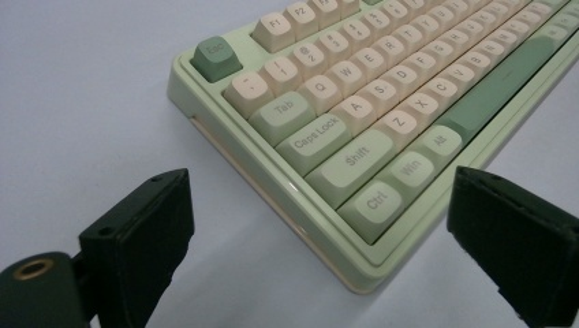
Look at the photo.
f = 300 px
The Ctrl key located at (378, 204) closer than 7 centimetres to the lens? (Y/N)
N
